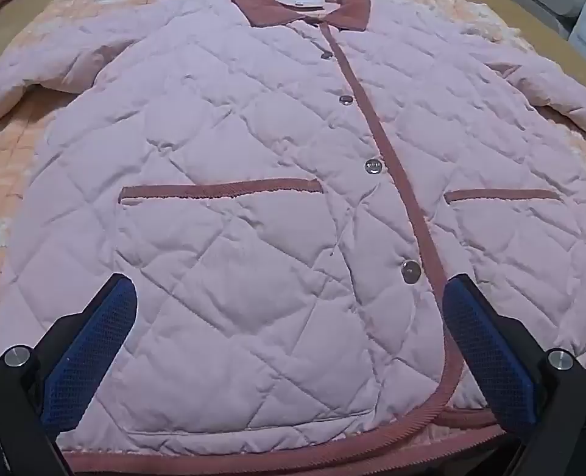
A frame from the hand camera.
1. Depth estimate for pixel column 236, row 134, please. Answer in cm. Just the number.
29.4
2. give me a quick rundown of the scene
A light pink quilted jacket with reddish-brown trim is laid out flat, front side up, with its sleeves spread to the sides. It's fastened with round metal snaps down the front. Two blue-padded gripper fingers are visible at the lower left and right edges.
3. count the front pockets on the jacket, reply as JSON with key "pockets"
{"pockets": 2}
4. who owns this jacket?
Can't tell who owns it from the photo.
5. How far is the pink quilted jacket seen at column 264, row 179 from where the picture was taken? Answer in cm. Just the number.
25.9
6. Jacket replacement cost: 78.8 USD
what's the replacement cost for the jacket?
78.8 USD
